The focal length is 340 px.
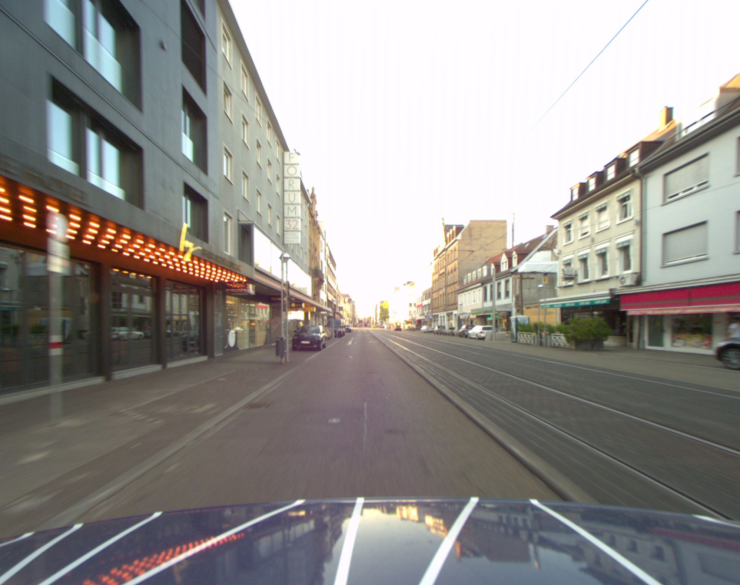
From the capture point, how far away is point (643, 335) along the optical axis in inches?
786

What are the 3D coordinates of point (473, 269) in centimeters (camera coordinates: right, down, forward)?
(1764, -365, 5952)

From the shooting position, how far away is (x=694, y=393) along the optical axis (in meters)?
7.44

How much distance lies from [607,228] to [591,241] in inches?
65.1

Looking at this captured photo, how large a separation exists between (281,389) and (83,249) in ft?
18.7

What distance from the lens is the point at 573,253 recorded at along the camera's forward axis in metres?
27.3

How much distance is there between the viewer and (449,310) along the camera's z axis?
213 feet

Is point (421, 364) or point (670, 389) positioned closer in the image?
point (670, 389)

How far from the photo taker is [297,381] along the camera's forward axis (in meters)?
9.84

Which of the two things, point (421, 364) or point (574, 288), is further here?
point (574, 288)

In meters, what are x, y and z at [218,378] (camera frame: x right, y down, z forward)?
(-4.70, 2.66, 10.00)

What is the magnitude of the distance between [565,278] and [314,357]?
20679mm

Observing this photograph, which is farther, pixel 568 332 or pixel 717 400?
pixel 568 332

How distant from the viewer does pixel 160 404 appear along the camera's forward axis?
267 inches

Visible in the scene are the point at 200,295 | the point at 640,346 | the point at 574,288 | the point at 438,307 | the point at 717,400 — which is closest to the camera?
the point at 717,400

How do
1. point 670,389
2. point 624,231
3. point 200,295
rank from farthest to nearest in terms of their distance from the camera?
point 624,231 → point 200,295 → point 670,389

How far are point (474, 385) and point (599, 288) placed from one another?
816 inches

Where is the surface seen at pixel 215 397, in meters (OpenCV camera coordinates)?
(-3.56, 2.43, 7.42)

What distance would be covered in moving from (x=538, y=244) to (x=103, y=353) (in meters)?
41.3

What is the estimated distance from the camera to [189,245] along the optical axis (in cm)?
915

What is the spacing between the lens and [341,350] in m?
21.4

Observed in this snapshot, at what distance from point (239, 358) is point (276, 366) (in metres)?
3.48

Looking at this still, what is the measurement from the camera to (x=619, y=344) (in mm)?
22484
